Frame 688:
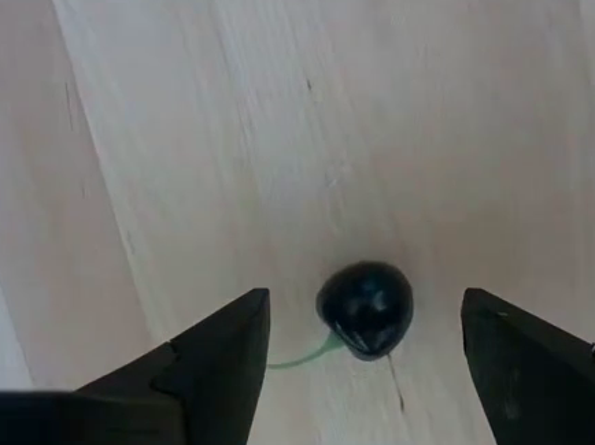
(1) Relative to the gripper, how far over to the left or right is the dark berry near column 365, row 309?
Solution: Left: 0.001 m.
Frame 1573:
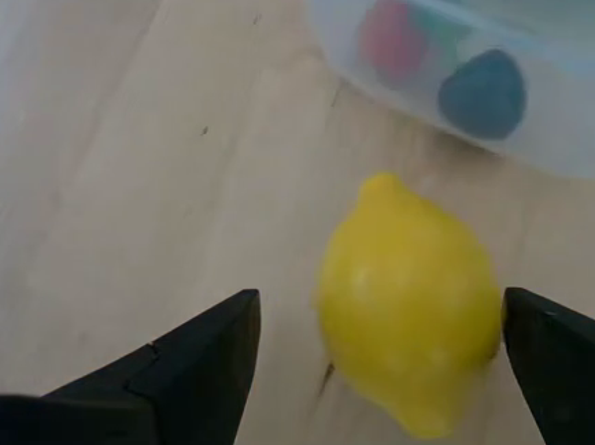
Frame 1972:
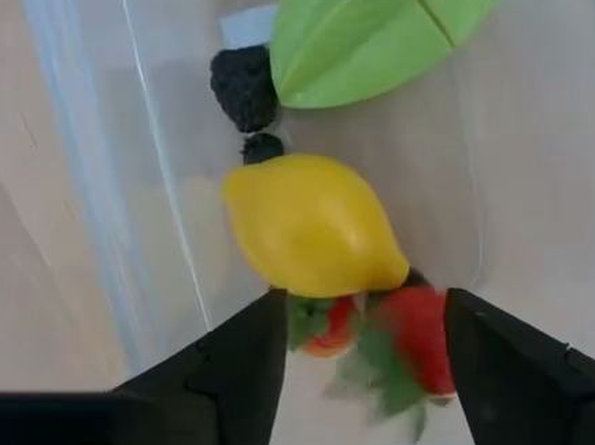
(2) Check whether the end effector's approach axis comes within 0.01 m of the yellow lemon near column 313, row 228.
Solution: No.
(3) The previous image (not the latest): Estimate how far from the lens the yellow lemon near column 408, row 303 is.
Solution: 0.092 m.
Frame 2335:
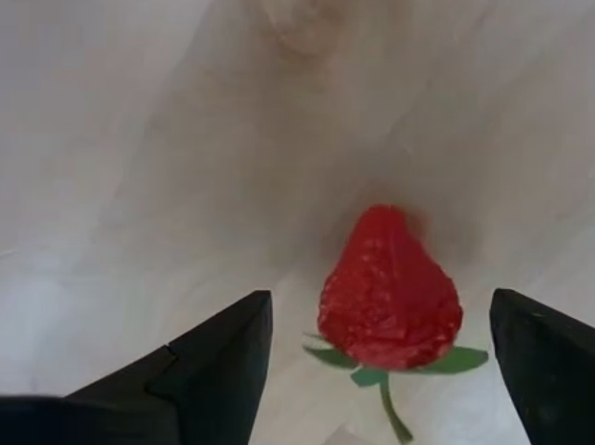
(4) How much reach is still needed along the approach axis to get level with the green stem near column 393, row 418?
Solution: 0.022 m.
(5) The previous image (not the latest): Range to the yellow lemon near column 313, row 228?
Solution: 0.120 m.
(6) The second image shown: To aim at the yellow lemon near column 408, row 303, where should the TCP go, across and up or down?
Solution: Right: 0.006 m; up: 0.010 m.
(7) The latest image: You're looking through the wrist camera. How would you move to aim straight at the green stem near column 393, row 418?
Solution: Right: 0.012 m; down: 0.054 m.
